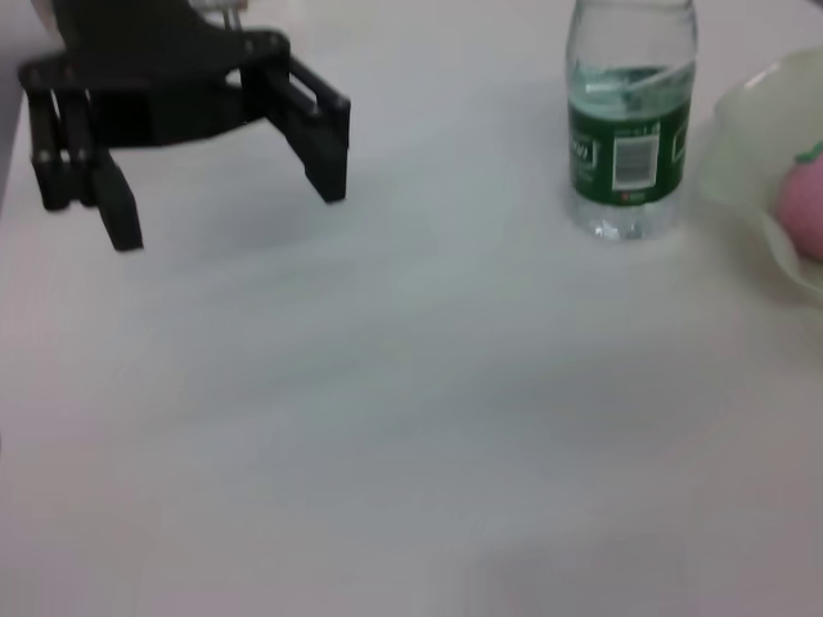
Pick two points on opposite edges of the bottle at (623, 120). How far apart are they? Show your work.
Physical span ≈ 5.6 cm
Edges: (569, 120), (688, 120)
Apparent span = 688 − 569 = 119 px
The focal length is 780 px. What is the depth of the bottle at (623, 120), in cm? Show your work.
Depth = focal length × physical span ÷ apparent span = 780 × 5.6 ÷ 119 = 36.7 cm
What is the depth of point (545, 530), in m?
0.319
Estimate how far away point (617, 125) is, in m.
0.370
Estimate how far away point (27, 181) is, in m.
0.559
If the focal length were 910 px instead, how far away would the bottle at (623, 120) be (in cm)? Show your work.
Depth = focal length × physical span ÷ apparent span = 910 × 5.6 ÷ 119 = 42.8 cm
